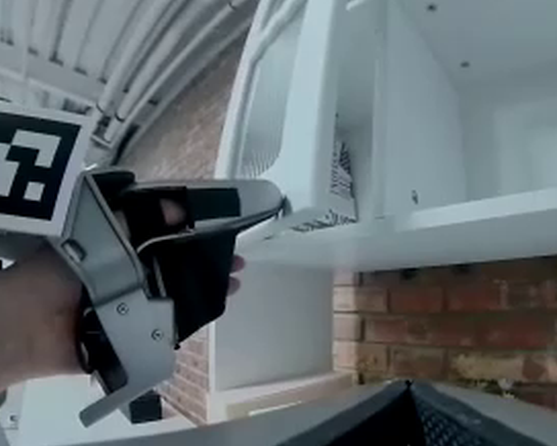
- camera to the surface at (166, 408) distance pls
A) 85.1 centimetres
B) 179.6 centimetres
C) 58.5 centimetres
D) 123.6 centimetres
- D
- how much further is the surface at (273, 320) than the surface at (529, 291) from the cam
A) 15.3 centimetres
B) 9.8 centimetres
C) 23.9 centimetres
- A
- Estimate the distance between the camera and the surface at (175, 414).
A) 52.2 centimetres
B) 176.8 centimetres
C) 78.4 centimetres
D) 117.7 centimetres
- D
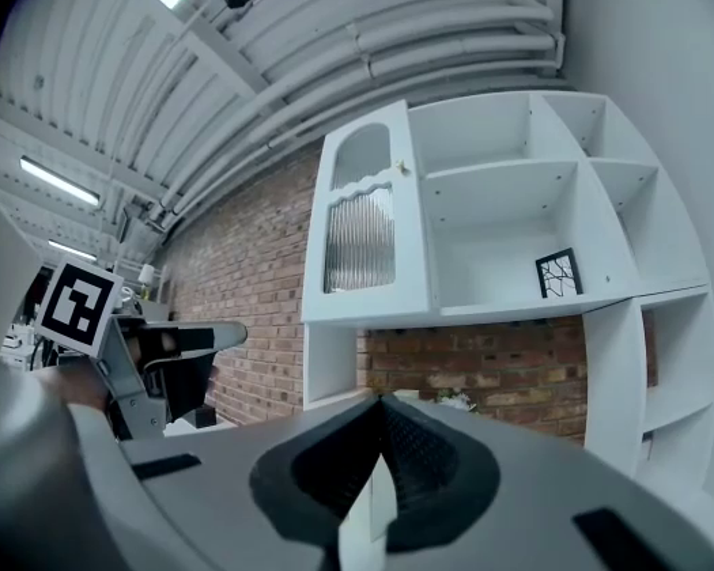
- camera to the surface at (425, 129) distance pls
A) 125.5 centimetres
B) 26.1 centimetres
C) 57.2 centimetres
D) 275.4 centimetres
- C
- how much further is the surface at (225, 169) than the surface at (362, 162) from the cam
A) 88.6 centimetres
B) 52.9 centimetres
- A
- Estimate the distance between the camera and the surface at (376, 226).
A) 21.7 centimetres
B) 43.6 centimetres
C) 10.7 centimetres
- B
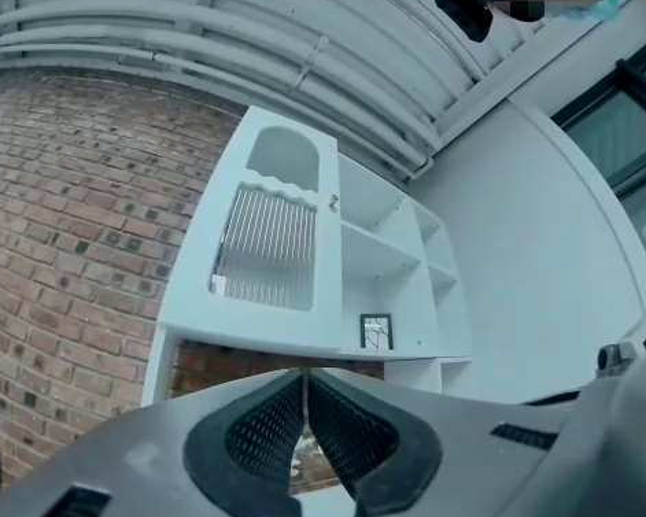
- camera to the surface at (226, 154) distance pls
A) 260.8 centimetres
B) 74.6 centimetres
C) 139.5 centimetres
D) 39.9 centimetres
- D
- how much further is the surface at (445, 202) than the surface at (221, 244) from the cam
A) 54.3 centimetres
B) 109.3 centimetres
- B
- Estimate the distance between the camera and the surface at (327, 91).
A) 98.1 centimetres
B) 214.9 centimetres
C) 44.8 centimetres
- A
